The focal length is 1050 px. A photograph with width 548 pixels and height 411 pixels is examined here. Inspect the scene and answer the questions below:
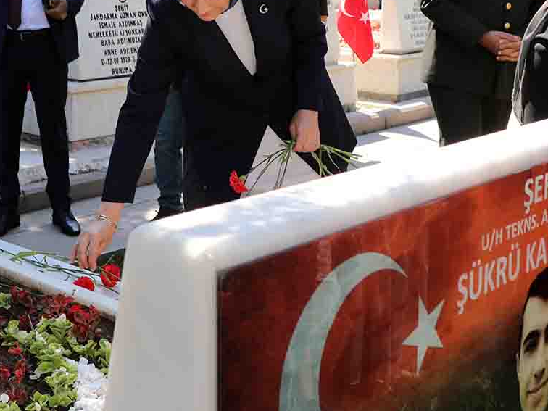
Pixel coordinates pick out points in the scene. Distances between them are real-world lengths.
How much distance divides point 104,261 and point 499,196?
3548 mm

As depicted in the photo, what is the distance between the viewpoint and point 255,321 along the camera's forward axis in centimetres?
148

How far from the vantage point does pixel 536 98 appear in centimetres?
317

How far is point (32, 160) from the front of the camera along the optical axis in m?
7.18

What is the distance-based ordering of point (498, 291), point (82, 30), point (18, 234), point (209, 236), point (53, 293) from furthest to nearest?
1. point (82, 30)
2. point (18, 234)
3. point (53, 293)
4. point (498, 291)
5. point (209, 236)

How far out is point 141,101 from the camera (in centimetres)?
309

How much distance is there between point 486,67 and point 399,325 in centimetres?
340

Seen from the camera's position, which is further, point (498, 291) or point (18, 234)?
point (18, 234)

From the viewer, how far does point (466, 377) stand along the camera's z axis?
79.0 inches

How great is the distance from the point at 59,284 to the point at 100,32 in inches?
178

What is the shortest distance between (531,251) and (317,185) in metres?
0.61

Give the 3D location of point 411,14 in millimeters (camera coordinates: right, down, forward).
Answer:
(1321, -1841, 10120)

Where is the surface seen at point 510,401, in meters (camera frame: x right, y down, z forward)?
(0.47, 0.39, 2.16)

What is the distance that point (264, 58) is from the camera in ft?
10.9

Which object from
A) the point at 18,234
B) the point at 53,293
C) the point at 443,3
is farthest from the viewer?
the point at 18,234

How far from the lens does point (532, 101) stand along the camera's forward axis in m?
3.18

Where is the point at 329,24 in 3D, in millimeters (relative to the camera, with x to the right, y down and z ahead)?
(518, -1698, 9778)

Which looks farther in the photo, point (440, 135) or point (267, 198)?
point (440, 135)

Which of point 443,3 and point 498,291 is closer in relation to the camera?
point 498,291

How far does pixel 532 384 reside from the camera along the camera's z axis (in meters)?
2.23

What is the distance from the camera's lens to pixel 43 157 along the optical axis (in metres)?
6.06

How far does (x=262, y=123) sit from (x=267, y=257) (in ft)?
6.77

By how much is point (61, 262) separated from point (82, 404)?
3.67 feet
